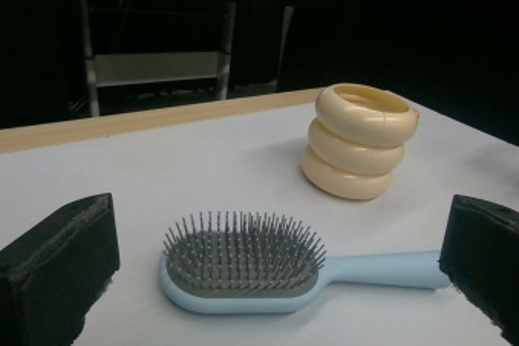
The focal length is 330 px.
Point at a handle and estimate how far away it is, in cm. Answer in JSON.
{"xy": [406, 270], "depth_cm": 25.6}
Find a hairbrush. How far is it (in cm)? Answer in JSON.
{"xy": [245, 264], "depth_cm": 22.6}
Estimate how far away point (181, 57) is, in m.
1.807
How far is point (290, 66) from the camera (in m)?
1.754
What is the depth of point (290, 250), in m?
0.243
